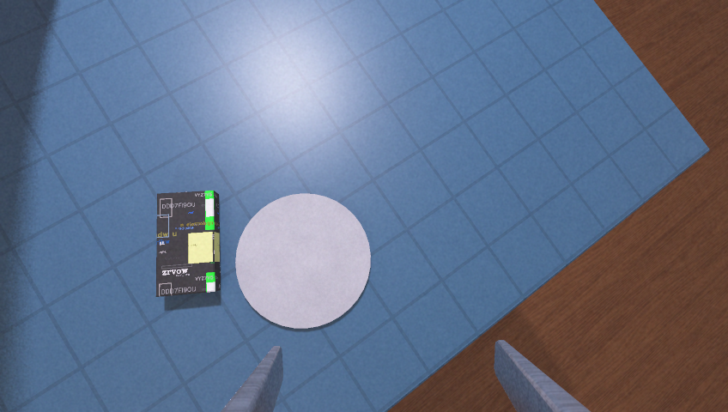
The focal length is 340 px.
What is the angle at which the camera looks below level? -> 78 degrees
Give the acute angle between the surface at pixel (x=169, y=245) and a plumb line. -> 90 degrees
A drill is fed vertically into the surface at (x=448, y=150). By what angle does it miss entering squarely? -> 0 degrees
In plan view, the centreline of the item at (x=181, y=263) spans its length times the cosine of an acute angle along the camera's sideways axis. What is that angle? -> 85 degrees
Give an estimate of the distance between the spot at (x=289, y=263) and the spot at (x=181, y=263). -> 7 cm
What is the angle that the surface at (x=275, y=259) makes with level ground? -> 0 degrees
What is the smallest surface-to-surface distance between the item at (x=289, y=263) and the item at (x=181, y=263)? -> 1 cm
